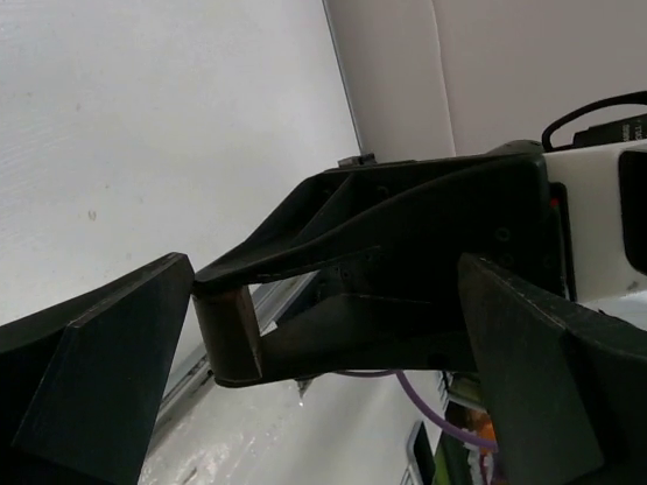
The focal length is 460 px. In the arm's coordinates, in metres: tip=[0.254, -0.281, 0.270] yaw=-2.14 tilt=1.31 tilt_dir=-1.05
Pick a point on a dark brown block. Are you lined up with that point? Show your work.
Dark brown block: at (229, 334)
Going straight down, the gripper lands at: (315, 261)
Error right in the image ≈ -0.013 m
Error up in the image ≈ -0.024 m
Image right, in the arm's axes = (cos(yaw), sin(yaw)) = (cos(-2.14), sin(-2.14)) = (-0.539, -0.842)
Image up, in the arm's axes = (-sin(yaw), cos(yaw)) = (0.842, -0.539)
Move = error right · image right + error up · image up = -0.013 · (-0.539, -0.842) + (-0.024) · (0.842, -0.539) = (-0.013, 0.024) m
Goal = tip + move = (0.254, -0.281) + (-0.013, 0.024) = (0.241, -0.257) m
Length of the move = √((-0.013)² + 0.024²) = 0.027 m
Lined up (within 0.02 m)? 0.027 ≥ 0.02, so no
